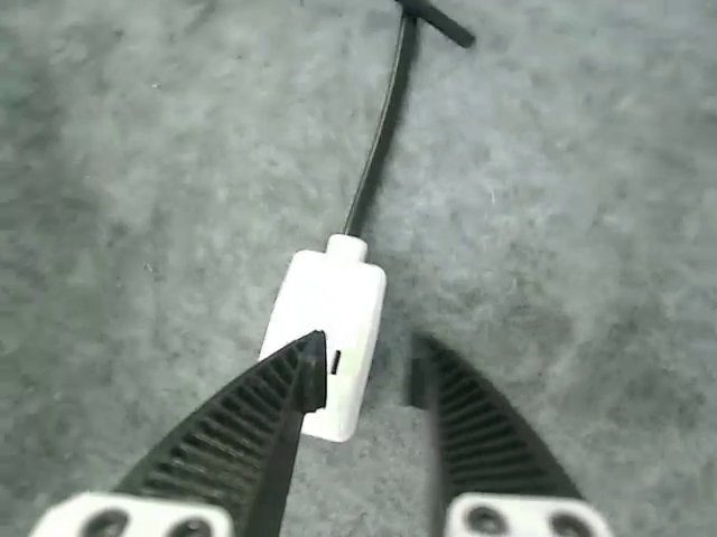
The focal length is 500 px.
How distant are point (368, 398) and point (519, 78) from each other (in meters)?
0.113

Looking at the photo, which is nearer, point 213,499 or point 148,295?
point 213,499

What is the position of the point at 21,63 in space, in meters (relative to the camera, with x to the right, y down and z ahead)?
(-0.115, -0.068, 0.167)

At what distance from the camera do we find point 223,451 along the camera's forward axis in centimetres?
8.8

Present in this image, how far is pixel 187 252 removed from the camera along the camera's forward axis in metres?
0.163

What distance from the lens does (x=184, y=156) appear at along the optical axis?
0.537 feet

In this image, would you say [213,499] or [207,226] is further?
[207,226]

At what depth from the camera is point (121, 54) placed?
16.6 cm

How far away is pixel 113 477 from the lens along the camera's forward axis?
0.529 feet

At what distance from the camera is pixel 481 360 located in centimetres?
15.9

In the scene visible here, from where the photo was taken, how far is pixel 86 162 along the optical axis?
16.5 cm

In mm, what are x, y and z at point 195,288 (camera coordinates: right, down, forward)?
(-56, 6, 163)

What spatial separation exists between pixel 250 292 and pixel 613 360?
0.116m

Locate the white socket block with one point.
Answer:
(327, 319)

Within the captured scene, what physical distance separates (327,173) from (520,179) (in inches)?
2.41

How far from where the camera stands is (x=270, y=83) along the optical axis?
16.4cm

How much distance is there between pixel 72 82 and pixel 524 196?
0.152m
